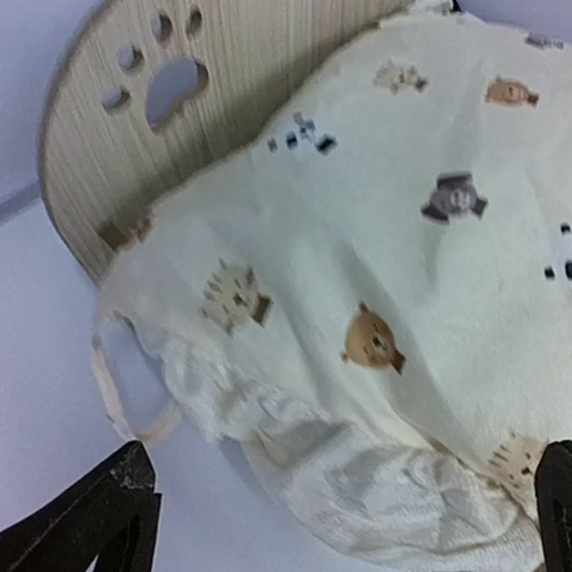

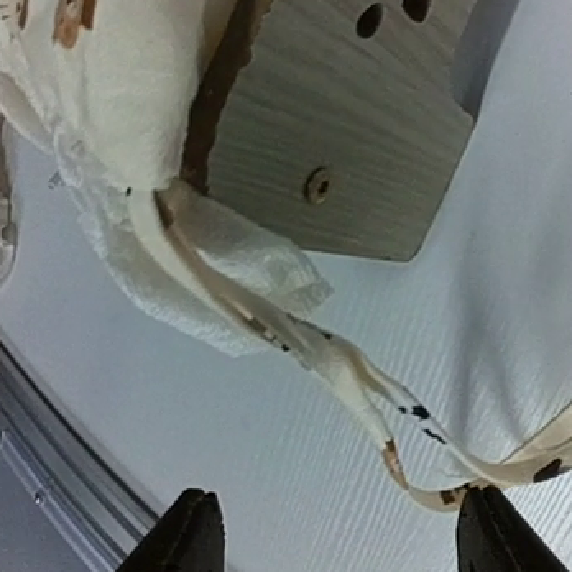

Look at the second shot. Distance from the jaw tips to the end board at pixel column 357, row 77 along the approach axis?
The remaining forward travel before the fingers are even with the end board at pixel column 357, row 77 is 12.0 cm.
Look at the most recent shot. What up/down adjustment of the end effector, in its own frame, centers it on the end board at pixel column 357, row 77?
To line the gripper up with the end board at pixel column 357, row 77 in its own frame, it must move 5.2 cm up.
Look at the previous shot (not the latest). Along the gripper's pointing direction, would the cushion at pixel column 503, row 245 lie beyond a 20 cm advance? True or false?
false
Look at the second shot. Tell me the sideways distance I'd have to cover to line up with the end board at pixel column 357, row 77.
I need to move sideways to line up with the end board at pixel column 357, row 77, and the move is 0.6 cm right.
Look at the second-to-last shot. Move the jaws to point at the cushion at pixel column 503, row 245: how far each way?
To center the cushion at pixel column 503, row 245 on the tool axis, the gripper moves 6.3 cm right and 0.5 cm up.
